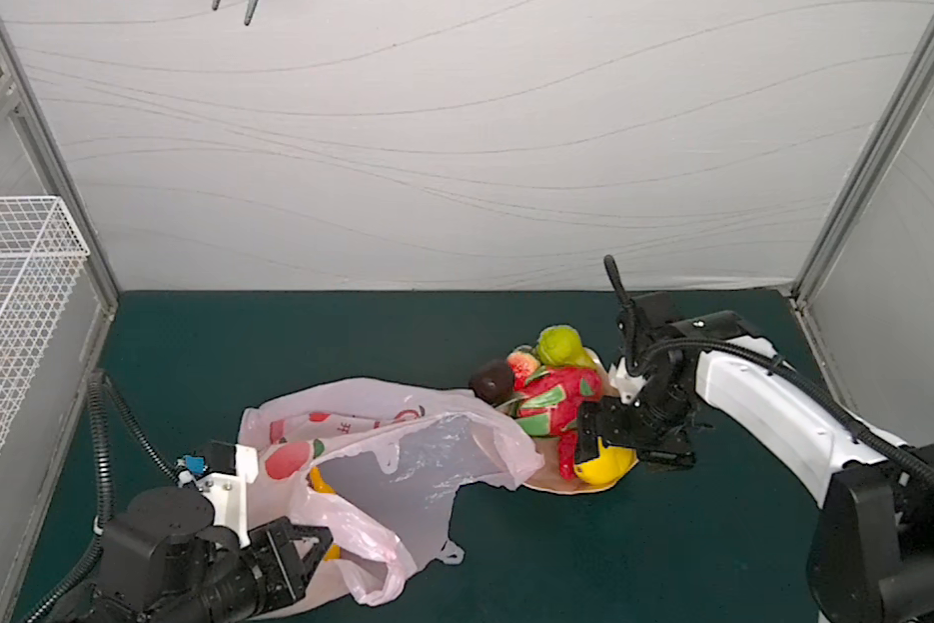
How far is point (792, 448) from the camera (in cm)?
57.7
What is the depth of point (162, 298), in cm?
126.0
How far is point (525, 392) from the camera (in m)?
1.02
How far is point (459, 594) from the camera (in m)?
0.91
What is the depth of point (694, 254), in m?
1.22
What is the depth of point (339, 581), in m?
0.72
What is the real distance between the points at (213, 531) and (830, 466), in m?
0.44
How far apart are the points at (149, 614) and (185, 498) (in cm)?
8.0
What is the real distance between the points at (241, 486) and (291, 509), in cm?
7.0
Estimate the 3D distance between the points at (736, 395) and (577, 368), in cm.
41.4
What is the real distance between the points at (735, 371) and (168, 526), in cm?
47.5
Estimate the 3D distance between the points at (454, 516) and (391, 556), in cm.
26.3
